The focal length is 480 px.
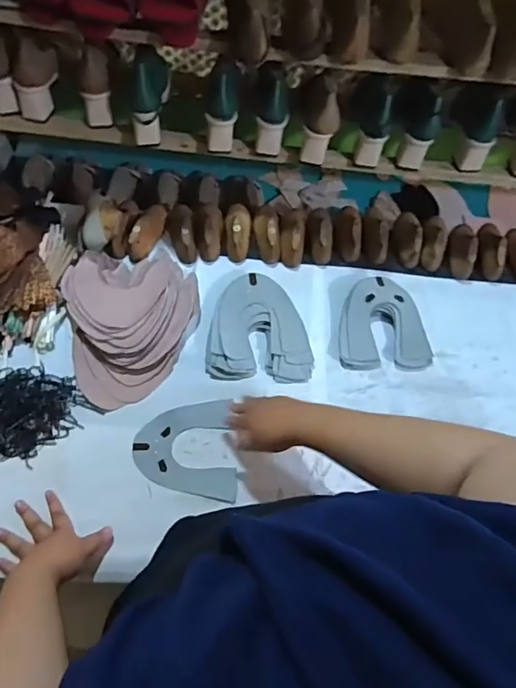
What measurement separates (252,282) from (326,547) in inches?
25.44

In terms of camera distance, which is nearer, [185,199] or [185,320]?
[185,320]

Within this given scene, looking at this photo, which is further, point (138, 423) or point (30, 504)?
point (138, 423)

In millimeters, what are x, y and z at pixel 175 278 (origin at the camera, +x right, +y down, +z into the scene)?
(-152, -116, 881)

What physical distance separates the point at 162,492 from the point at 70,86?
81.2cm

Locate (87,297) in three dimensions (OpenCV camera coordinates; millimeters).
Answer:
(-295, -77, 821)

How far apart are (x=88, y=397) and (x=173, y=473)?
19.3cm

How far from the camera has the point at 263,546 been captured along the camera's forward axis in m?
0.31

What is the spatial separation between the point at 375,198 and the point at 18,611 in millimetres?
1159

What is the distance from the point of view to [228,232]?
939 mm

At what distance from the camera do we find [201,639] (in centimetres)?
25.0

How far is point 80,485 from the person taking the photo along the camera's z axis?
2.292ft

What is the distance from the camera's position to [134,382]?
31.25 inches

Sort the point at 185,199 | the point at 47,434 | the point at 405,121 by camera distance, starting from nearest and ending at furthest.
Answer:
the point at 47,434, the point at 405,121, the point at 185,199

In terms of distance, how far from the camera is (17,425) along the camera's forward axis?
71.8 centimetres

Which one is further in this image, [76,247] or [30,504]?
[76,247]

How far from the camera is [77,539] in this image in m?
0.61

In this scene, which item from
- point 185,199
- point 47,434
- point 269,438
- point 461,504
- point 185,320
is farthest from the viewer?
point 185,199

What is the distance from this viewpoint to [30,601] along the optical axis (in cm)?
48.1

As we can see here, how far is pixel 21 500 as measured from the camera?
672mm

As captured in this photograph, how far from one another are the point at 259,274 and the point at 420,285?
310 mm

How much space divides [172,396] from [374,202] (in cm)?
77.0

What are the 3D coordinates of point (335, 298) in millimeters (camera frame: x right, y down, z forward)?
(139, -79, 897)
